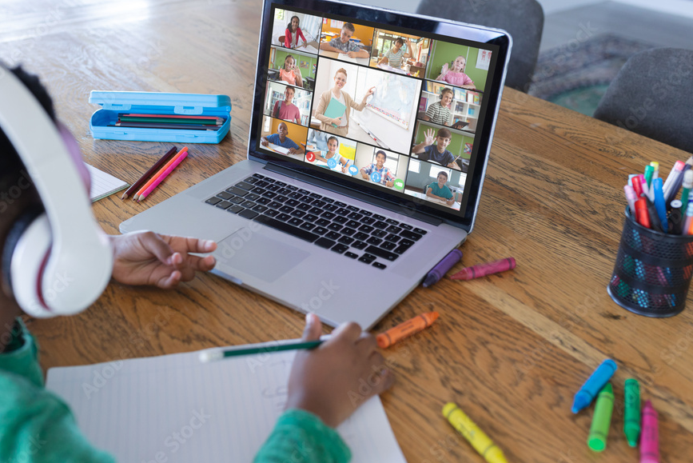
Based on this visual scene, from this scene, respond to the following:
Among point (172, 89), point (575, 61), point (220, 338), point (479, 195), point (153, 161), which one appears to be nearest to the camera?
point (220, 338)

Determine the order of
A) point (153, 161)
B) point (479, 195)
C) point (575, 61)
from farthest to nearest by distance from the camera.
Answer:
point (575, 61), point (153, 161), point (479, 195)

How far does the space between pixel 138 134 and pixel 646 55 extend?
3.56 ft

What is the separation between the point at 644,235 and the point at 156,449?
22.5 inches

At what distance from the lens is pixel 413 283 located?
0.76 m

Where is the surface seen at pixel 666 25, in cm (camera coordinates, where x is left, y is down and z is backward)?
(-238, -153, -448)

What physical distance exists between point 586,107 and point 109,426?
2.95 meters

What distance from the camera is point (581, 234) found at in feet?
2.95

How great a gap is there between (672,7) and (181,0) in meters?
4.39

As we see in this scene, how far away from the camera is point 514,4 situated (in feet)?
5.31

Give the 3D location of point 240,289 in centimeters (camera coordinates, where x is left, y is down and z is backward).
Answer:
(14, 7, -77)

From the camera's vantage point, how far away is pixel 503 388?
2.08ft

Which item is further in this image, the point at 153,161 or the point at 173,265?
the point at 153,161

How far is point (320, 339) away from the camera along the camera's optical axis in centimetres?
65

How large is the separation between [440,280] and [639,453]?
305 mm

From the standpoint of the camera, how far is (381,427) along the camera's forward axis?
59cm

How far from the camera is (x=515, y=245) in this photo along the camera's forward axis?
87 cm

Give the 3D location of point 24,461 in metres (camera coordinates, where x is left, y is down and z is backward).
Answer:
(0.24, 0.17, -0.44)

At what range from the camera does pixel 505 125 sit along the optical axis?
1.23 metres

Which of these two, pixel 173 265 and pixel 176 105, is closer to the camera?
pixel 173 265

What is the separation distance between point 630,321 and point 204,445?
52 centimetres

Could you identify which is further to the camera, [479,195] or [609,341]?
[479,195]

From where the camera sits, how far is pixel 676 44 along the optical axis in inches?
161
